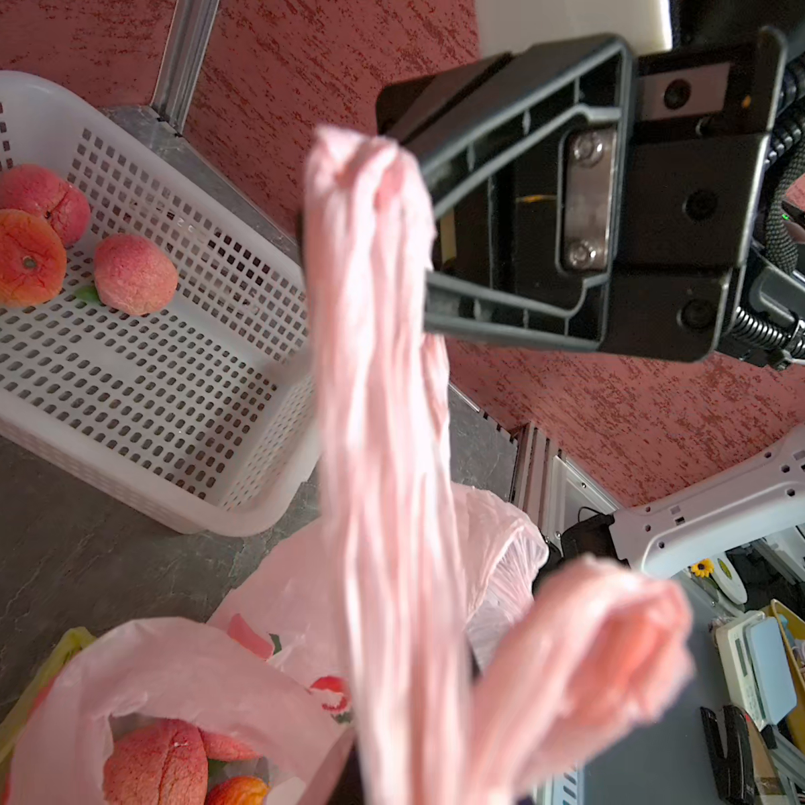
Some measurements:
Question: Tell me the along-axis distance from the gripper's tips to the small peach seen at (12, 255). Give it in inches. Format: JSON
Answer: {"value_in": 10.9}

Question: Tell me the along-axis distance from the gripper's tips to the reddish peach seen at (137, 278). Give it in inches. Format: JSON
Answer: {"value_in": 13.0}

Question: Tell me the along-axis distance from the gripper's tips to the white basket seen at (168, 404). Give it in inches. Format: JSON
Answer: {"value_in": 11.6}

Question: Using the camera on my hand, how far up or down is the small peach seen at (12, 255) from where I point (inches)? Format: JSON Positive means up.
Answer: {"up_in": 1.0}

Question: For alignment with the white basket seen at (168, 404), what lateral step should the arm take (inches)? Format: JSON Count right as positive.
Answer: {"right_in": -9.1}

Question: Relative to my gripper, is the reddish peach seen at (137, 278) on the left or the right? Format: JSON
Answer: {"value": "left"}

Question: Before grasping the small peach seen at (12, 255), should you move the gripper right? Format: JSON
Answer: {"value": false}

